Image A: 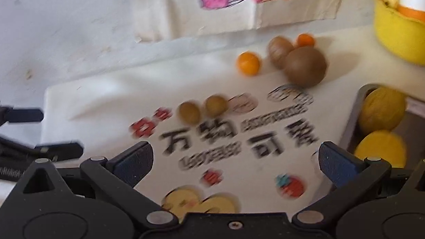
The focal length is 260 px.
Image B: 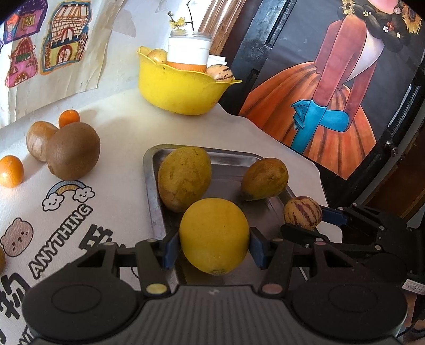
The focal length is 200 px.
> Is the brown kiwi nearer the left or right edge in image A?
right
